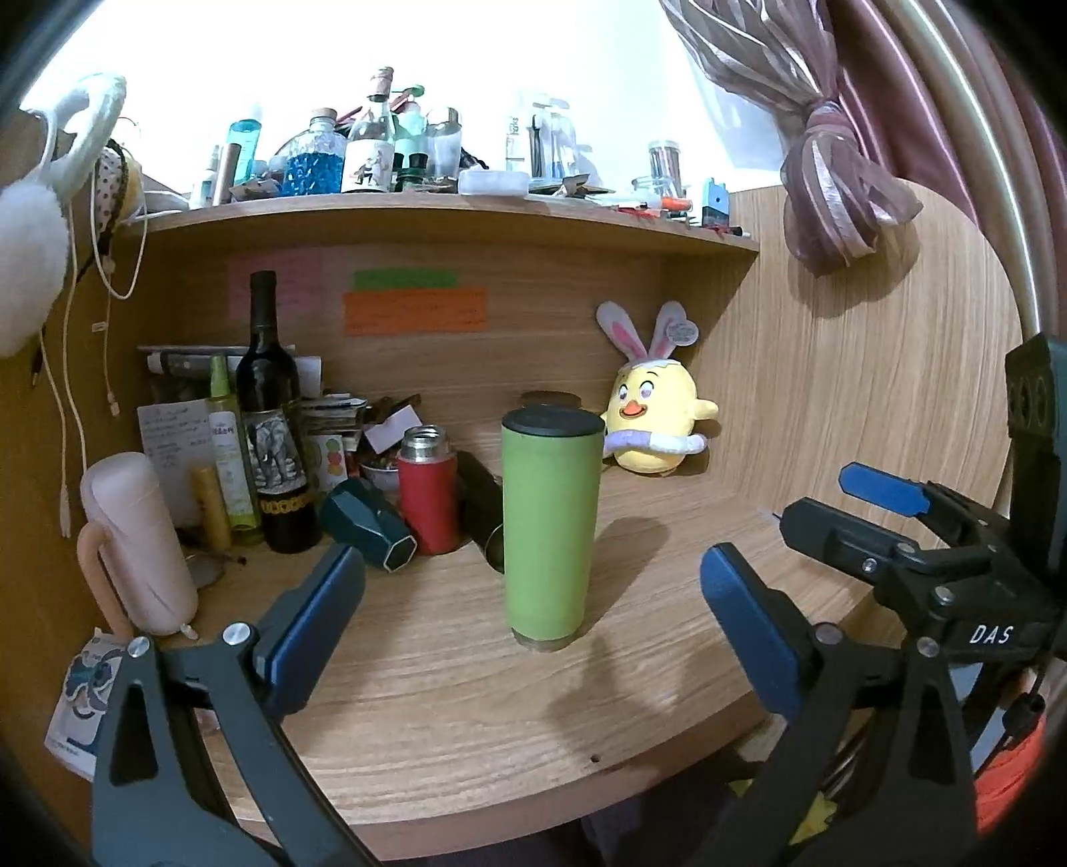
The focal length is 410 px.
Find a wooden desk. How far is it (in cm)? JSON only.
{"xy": [467, 721], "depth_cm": 21.9}
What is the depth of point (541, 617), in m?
0.27
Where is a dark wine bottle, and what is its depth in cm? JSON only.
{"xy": [271, 427], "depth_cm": 33.6}
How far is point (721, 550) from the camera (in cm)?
10.0
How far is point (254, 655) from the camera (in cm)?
6.0
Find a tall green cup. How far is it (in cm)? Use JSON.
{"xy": [549, 527], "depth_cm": 25.1}
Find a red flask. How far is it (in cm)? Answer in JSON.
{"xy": [429, 491], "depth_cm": 38.3}
